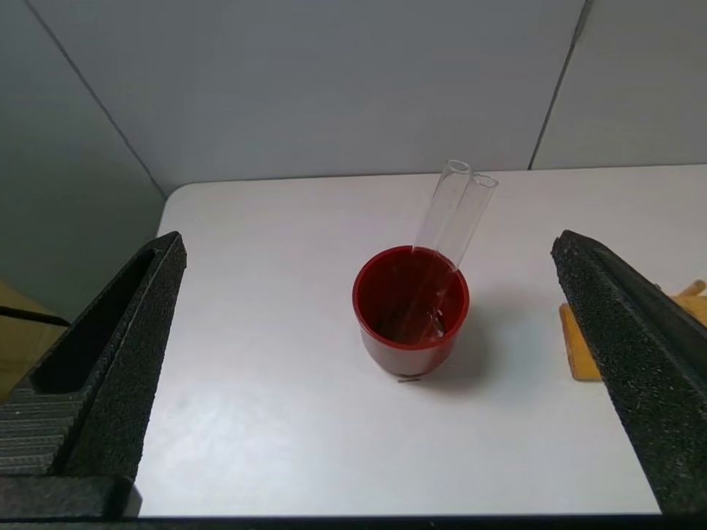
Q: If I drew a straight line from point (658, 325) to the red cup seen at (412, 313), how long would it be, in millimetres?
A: about 335 millimetres
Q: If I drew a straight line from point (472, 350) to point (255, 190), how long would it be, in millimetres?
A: about 285 millimetres
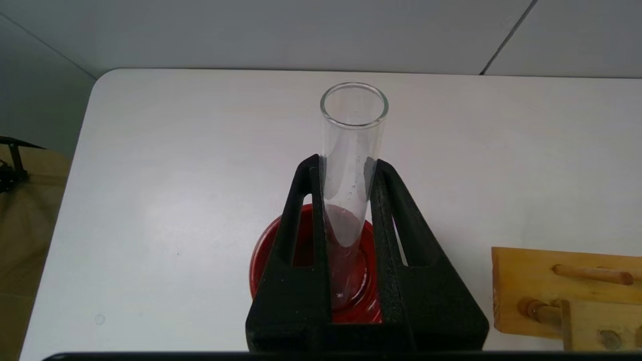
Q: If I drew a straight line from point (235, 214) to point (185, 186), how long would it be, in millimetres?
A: about 58 millimetres
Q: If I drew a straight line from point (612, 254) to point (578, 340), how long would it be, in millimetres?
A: about 123 millimetres
